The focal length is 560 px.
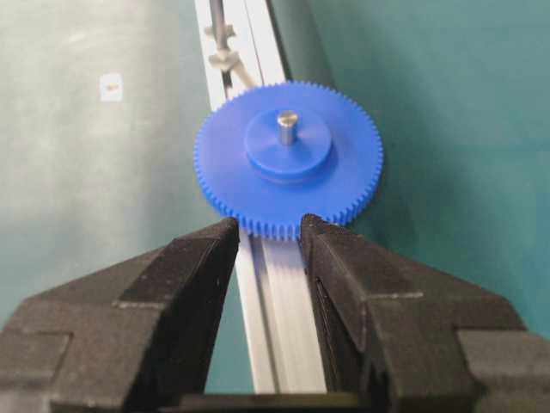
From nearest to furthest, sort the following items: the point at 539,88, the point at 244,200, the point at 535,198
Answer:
1. the point at 244,200
2. the point at 535,198
3. the point at 539,88

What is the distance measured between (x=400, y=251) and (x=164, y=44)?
0.27 m

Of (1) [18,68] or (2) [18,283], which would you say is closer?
(2) [18,283]

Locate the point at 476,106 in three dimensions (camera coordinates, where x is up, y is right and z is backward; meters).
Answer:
(0.085, 0.160, -0.436)

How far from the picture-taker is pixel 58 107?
44.9 cm

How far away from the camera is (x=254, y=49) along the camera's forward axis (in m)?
0.45

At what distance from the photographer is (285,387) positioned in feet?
1.04

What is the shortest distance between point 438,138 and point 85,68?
0.29 metres

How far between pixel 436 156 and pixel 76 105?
285 mm

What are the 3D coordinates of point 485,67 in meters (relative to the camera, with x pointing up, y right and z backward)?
(0.121, 0.176, -0.457)

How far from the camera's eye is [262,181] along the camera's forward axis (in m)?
0.35

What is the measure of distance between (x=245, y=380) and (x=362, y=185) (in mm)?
137

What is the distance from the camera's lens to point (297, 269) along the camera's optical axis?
354 millimetres

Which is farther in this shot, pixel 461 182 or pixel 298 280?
pixel 461 182

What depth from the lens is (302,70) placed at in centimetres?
46.0

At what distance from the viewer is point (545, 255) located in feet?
1.20

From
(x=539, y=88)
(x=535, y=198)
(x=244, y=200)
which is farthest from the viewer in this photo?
(x=539, y=88)

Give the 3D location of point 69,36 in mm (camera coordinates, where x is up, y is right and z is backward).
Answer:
(157, -179, -494)

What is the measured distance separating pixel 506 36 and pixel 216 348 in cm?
35.8

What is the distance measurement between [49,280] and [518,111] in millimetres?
365

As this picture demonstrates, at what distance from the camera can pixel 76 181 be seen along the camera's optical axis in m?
0.41

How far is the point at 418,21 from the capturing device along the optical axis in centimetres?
48.9
